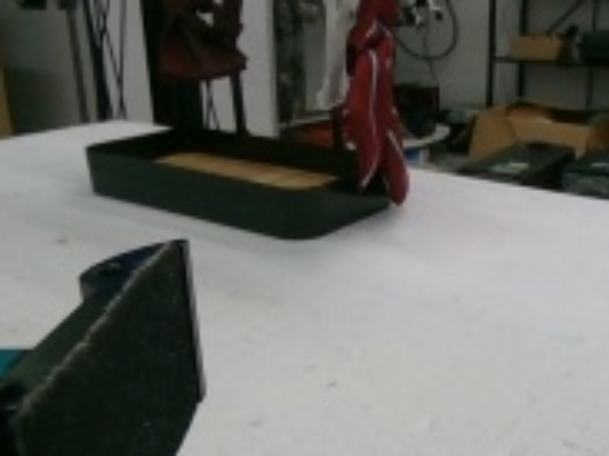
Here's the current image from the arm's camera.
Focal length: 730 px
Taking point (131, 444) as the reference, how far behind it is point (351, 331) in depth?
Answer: 21.9 centimeters
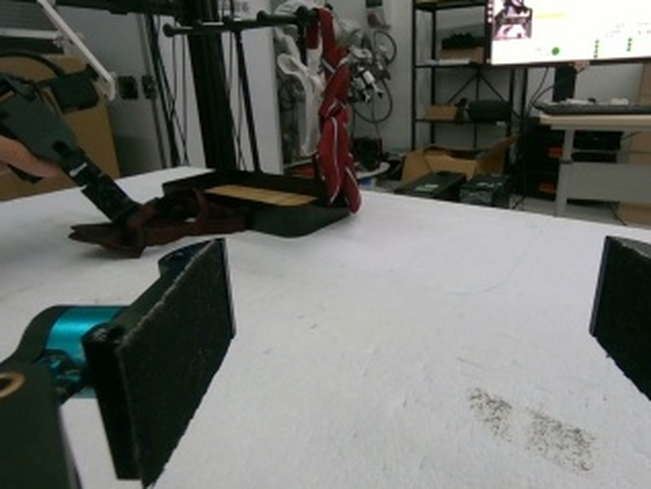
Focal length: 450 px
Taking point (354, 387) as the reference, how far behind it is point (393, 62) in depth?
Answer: 315.9 centimeters
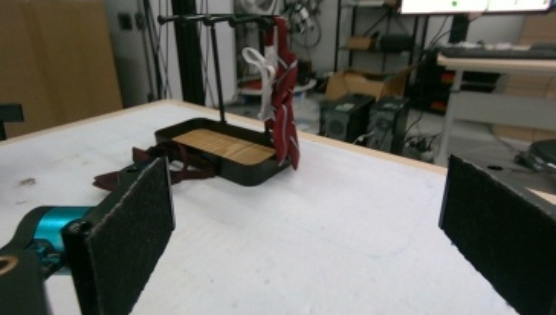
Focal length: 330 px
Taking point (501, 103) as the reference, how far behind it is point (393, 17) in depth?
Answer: 140.5 centimeters
